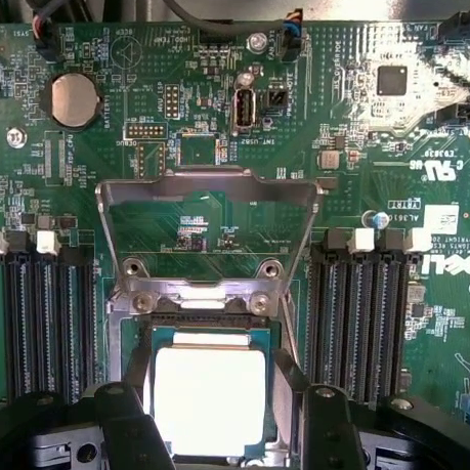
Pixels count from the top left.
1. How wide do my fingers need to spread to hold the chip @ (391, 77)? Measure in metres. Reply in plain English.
Width-wise, the chip @ (391, 77) comes in at 0.011 metres.
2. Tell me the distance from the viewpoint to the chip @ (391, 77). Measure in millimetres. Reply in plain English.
From the viewpoint of this photo, the chip @ (391, 77) is 151 millimetres away.
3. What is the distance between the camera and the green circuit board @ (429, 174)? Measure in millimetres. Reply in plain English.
Seen from the camera, the green circuit board @ (429, 174) lies at a depth of 155 millimetres.
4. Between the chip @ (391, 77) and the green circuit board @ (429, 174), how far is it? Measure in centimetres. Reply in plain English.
From the green circuit board @ (429, 174) to the chip @ (391, 77) it is 4.0 centimetres.
